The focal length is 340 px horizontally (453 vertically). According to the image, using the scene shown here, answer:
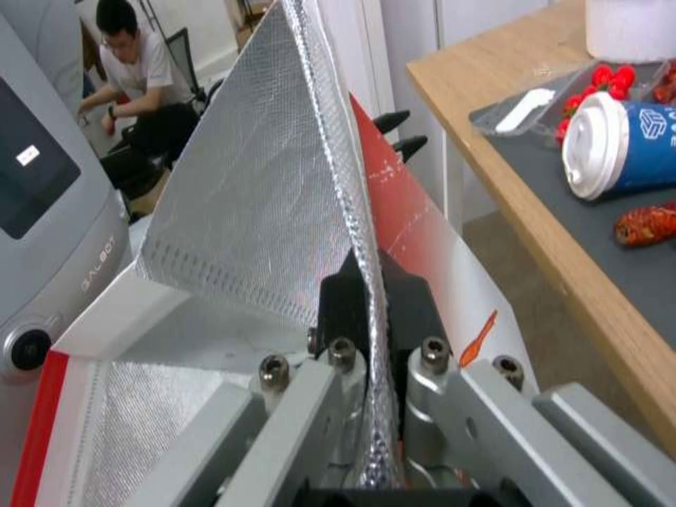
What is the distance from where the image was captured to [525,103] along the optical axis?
577 millimetres

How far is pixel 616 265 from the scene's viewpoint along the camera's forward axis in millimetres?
332

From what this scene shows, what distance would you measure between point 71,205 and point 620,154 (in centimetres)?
51.0

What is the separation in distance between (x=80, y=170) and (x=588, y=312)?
45.9 cm

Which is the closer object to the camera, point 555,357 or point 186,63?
point 555,357

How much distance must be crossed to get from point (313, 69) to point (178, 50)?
243.3 centimetres

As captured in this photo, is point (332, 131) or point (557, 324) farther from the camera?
point (557, 324)

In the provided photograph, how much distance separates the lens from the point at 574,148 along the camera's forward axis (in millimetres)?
393

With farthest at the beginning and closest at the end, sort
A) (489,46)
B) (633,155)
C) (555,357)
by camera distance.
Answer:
(555,357)
(489,46)
(633,155)

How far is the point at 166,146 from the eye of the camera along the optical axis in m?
1.891

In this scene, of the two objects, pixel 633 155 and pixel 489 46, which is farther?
pixel 489 46

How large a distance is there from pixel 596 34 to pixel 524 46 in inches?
7.28

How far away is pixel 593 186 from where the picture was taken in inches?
14.35

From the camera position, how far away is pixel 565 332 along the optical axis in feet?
3.638

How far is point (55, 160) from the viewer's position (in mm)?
271

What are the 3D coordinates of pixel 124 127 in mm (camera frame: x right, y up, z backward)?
(-1243, 545, -1919)

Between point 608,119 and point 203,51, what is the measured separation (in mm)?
3274

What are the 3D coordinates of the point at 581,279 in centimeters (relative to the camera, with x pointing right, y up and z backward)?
(23.7, -1.8, -33.4)

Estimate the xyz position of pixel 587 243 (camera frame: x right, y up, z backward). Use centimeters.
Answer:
(26.3, 0.9, -36.1)

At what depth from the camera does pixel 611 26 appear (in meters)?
0.549

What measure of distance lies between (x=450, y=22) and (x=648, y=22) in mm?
785

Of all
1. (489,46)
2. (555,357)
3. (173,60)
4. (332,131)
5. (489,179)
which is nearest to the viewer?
(332,131)

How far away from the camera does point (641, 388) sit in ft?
0.842
